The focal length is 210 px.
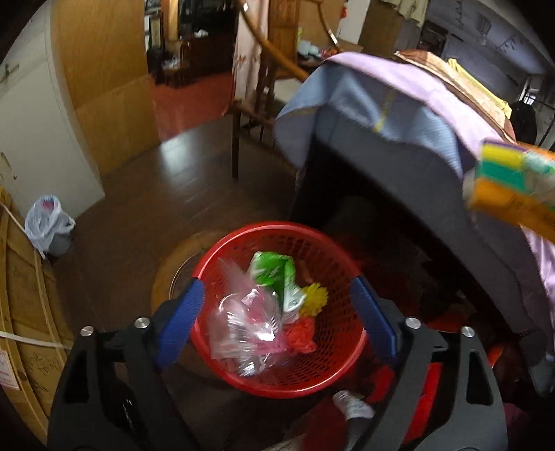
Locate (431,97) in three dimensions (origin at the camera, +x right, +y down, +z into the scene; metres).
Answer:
(0.146, -0.119, 0.138)

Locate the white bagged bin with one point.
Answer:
(49,221)

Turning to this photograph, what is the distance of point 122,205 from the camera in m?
0.892

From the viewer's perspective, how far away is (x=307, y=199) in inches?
14.55

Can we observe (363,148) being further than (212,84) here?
No

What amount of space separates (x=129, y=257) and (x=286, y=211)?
2.464ft

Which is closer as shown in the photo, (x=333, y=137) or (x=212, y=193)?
(x=333, y=137)

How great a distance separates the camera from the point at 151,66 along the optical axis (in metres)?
2.242

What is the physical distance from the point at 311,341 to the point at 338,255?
0.410 feet

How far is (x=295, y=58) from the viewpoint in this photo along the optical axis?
2.592 feet

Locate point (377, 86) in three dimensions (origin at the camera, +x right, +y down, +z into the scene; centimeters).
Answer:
(9.4, -12.9, 15.7)

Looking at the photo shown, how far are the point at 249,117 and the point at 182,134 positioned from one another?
0.873 meters

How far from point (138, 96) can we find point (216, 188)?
84.1 centimetres

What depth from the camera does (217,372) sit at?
6.15 inches

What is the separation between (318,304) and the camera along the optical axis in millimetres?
272

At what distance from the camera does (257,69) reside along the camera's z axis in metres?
1.427

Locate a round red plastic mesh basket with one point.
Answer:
(278, 368)

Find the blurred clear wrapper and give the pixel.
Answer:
[246,326]

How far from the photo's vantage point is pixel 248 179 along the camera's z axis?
1114mm

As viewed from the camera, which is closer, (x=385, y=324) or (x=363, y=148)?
(x=385, y=324)
